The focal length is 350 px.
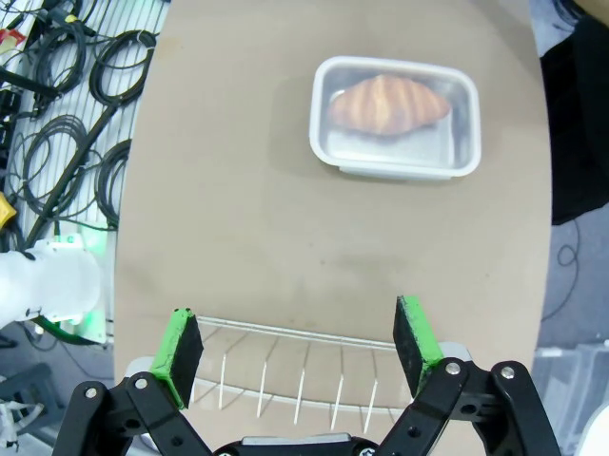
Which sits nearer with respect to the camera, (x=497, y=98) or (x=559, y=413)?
(x=497, y=98)

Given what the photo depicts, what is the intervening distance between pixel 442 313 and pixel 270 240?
0.231m

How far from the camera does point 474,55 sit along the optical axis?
1.368ft

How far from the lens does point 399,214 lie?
41.3 centimetres

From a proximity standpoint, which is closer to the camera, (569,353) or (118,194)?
(118,194)

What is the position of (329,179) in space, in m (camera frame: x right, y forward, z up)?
(0.026, 0.429, 0.070)

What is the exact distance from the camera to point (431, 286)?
0.400 metres

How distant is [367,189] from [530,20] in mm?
422

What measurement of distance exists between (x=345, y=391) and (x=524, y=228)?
0.312m

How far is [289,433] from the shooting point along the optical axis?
0.408 m

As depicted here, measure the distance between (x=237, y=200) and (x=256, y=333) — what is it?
0.173 metres

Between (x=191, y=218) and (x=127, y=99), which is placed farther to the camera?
(x=127, y=99)

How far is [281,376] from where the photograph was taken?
415 millimetres

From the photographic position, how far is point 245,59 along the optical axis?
465mm

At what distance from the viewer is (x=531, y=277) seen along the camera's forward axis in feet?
1.252

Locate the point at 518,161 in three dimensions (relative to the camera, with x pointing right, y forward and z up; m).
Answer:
(0.279, 0.396, 0.097)

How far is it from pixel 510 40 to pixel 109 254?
0.811 m

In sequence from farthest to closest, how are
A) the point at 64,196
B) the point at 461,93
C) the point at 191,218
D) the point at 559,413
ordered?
the point at 559,413 → the point at 64,196 → the point at 191,218 → the point at 461,93

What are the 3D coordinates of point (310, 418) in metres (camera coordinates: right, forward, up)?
(0.003, 0.406, -0.239)

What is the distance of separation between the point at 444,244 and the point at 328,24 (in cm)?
35.9

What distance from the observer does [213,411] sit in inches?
16.62

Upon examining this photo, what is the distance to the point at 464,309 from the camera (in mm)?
391

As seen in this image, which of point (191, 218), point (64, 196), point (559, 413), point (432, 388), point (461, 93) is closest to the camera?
point (432, 388)
